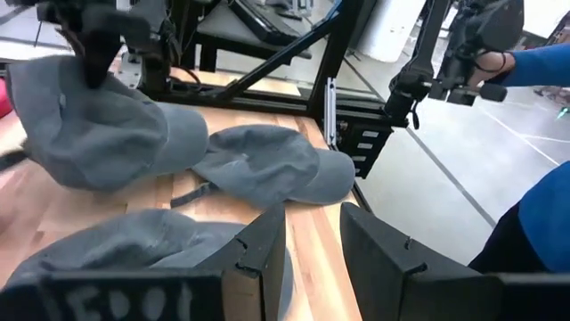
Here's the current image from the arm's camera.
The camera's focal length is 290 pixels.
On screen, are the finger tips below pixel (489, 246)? No.
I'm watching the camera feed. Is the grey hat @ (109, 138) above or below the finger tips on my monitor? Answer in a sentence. In the photo, the grey hat @ (109, 138) is above the finger tips.
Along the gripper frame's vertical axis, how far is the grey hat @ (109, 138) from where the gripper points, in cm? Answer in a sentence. The up/down offset of the grey hat @ (109, 138) from the tool axis, in the gripper frame, is 3.1cm down.
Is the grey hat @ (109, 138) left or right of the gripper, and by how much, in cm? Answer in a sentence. For the fingers to line up with the grey hat @ (109, 138), the hand should shift 21.7cm to the left.
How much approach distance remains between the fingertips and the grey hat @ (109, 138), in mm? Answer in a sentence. The gripper's remaining advance to be level with the grey hat @ (109, 138) is 224mm.
